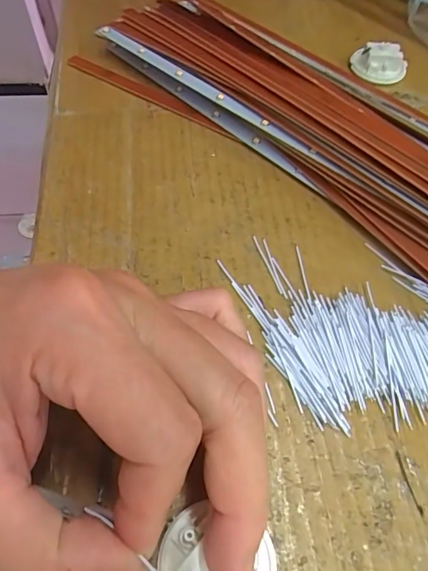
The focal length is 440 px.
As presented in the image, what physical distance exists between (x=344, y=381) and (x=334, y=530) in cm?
5.5

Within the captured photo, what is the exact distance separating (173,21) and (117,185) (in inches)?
5.45

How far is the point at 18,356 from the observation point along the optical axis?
0.359ft

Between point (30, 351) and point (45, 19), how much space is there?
1.566 metres

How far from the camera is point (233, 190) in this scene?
0.795 feet

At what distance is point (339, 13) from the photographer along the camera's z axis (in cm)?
36.8

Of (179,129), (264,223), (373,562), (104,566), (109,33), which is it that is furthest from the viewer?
(109,33)

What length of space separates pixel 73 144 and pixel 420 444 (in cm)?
23.6

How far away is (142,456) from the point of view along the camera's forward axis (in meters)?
0.111

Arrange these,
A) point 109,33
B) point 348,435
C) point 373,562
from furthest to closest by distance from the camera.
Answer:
point 109,33 > point 348,435 > point 373,562

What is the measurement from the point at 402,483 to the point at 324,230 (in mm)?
123

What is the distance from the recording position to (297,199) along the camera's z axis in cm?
24.0

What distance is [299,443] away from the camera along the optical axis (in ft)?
0.569

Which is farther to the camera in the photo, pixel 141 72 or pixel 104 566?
pixel 141 72

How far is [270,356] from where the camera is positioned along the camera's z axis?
0.190m

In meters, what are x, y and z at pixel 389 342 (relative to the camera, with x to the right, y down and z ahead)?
(0.076, 0.025, 0.192)

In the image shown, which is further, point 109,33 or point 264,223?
point 109,33

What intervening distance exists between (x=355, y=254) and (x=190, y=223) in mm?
85

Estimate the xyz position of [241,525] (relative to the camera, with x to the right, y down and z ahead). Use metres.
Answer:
(0.008, 0.067, 0.123)

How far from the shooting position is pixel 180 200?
0.782 feet

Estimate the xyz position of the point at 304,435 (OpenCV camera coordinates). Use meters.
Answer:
(0.036, 0.060, 0.175)

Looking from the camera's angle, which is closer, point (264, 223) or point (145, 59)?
point (264, 223)

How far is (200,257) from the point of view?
0.716 feet
